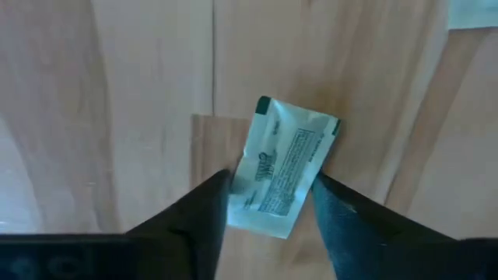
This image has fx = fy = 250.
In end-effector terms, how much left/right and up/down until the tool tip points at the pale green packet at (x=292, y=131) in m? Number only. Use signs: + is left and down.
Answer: [-0.006, -0.026]
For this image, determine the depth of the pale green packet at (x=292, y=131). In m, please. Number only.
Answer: 0.096
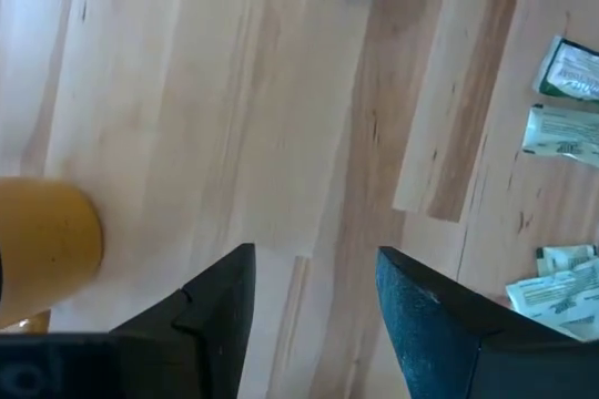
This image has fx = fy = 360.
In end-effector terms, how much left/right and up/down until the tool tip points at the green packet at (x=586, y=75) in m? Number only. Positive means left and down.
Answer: [-0.172, -0.054]
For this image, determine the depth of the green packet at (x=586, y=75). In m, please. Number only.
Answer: 0.218
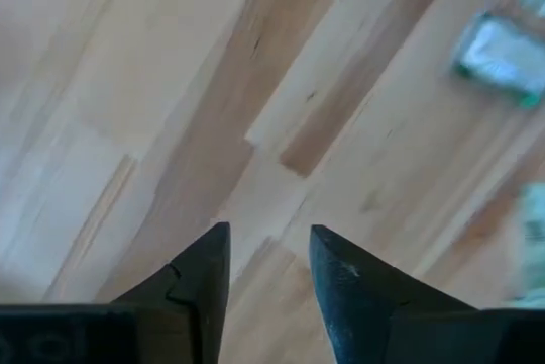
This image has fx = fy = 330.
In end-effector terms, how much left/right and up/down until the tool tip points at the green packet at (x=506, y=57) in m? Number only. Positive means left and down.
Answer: [-0.128, -0.060]
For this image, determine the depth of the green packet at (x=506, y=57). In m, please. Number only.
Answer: 0.171
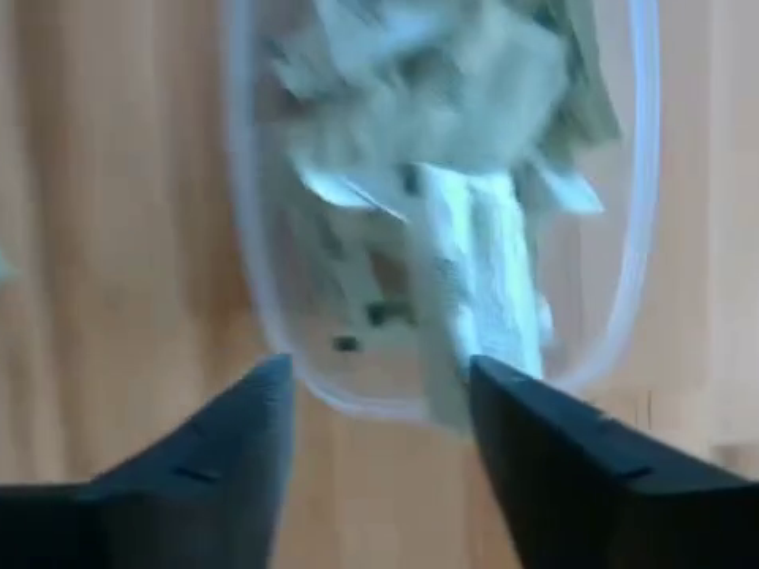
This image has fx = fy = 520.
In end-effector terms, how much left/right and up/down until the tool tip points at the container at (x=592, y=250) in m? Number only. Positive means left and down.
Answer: [-0.078, -0.005]
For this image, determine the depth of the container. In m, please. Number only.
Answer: 0.176
